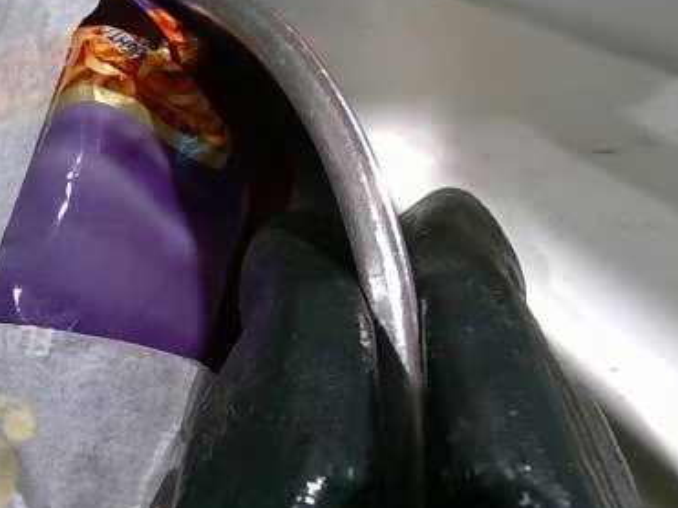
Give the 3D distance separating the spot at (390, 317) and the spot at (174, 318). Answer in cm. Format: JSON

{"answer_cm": 4.0}

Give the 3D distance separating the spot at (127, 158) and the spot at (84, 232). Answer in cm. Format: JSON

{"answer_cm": 1.3}

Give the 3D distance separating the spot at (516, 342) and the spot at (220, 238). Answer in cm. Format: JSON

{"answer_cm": 5.8}

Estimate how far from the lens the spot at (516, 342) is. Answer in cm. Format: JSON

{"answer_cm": 6.6}

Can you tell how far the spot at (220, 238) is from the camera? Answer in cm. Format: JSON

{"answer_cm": 11.2}

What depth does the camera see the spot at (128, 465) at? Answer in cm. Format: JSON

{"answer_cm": 9.2}

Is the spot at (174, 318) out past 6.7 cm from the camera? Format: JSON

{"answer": true}

